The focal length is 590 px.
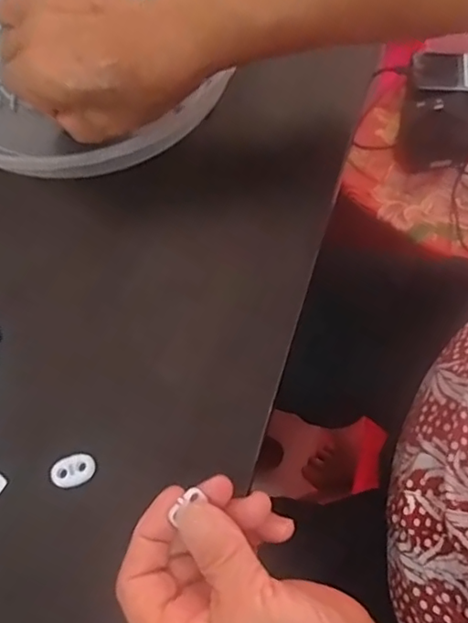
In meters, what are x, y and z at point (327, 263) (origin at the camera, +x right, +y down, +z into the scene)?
(0.090, -0.042, 0.543)

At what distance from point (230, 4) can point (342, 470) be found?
2.107ft

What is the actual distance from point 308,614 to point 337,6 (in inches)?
11.21

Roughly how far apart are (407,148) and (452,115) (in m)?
0.065

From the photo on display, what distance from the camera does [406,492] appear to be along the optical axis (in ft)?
1.195

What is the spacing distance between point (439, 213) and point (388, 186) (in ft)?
0.232

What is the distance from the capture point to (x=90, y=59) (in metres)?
0.324

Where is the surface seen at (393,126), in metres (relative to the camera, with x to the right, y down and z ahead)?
(0.207, -0.231, 0.746)

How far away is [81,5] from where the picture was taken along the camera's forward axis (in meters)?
0.332

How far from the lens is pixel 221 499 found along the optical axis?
270mm

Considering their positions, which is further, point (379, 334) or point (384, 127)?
point (384, 127)

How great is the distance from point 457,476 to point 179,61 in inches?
11.12

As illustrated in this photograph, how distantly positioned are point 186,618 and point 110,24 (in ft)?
0.947

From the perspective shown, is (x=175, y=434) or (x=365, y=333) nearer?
(x=175, y=434)

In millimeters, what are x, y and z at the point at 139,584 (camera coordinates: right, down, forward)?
(-38, 116, 245)

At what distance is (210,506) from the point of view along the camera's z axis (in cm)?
26.1

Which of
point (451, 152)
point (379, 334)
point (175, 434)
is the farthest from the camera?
point (451, 152)

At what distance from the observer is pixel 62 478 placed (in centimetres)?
32.0

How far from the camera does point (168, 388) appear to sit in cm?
45.3

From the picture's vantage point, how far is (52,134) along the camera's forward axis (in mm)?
404

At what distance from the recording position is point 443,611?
0.338 metres

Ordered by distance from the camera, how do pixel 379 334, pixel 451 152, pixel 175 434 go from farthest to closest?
pixel 451 152
pixel 379 334
pixel 175 434
